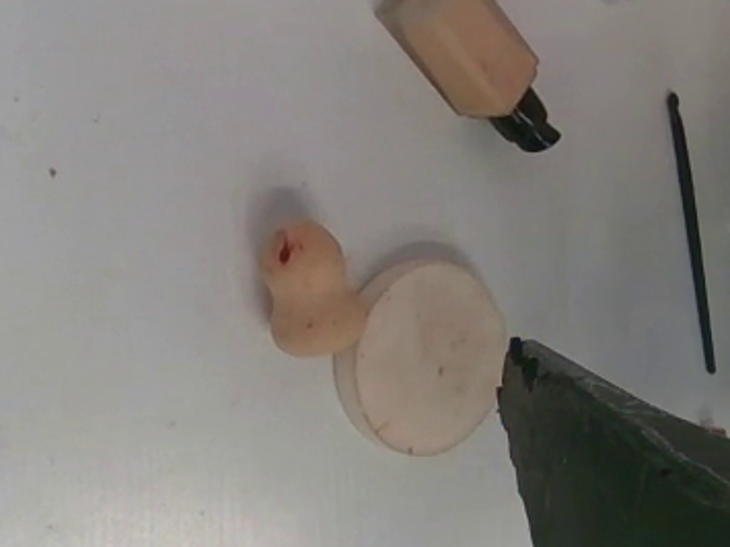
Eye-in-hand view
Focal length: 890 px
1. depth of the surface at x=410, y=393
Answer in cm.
40cm
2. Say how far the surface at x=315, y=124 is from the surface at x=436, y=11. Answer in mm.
67mm
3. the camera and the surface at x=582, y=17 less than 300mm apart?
no
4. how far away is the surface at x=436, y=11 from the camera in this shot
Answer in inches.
14in
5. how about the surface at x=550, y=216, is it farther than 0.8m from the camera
no
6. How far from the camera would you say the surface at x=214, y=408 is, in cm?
35cm
